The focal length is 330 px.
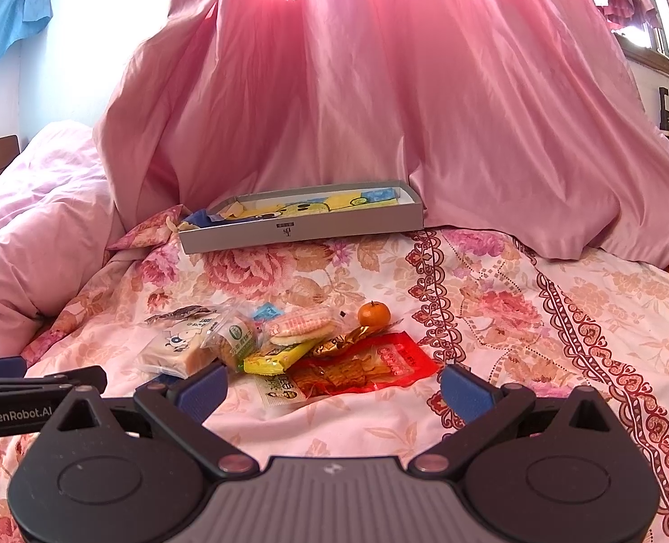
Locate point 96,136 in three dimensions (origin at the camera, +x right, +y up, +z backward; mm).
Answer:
(-424, 249, -451)

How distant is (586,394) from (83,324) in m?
0.59

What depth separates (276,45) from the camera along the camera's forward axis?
2.060 ft

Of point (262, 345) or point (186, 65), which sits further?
point (186, 65)

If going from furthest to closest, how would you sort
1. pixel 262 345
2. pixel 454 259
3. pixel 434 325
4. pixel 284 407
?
pixel 454 259, pixel 434 325, pixel 262 345, pixel 284 407

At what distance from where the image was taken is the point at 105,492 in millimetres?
38

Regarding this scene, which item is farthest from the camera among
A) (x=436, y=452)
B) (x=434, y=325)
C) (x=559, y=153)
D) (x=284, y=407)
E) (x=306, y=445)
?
(x=559, y=153)

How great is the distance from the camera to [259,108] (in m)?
0.67

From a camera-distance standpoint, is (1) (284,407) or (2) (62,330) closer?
(1) (284,407)

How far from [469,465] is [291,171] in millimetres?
672

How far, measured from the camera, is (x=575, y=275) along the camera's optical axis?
41.0cm

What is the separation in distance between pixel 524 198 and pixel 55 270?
0.82m

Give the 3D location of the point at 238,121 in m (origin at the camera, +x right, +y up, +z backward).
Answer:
(-0.205, 0.323, -0.642)

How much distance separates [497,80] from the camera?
19.87 inches

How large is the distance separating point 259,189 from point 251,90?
226 mm

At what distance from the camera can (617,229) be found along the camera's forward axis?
43.3 centimetres

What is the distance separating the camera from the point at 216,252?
48.4 cm

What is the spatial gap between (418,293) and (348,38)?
45.8 cm

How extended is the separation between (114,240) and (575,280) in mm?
762

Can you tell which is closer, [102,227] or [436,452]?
[436,452]

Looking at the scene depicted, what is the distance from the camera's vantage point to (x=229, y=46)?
51.3 centimetres

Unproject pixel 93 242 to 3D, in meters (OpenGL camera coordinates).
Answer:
(-0.418, 0.056, -0.469)

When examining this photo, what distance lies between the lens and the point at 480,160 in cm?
55.8
